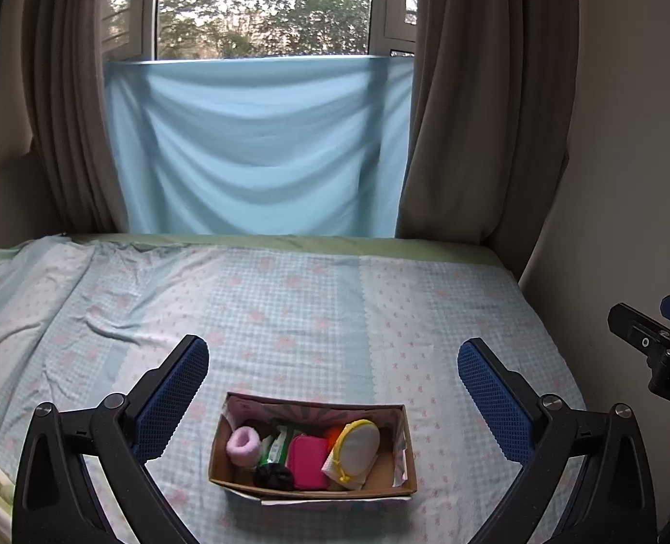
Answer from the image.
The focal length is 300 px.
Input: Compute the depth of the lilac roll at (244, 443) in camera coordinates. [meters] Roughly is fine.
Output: 0.45
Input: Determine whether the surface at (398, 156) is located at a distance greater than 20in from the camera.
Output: Yes.
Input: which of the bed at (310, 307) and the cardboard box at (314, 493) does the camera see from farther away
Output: bed
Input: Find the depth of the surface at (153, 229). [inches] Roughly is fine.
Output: 49
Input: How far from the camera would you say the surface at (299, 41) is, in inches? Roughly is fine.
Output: 32
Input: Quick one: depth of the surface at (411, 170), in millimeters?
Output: 917
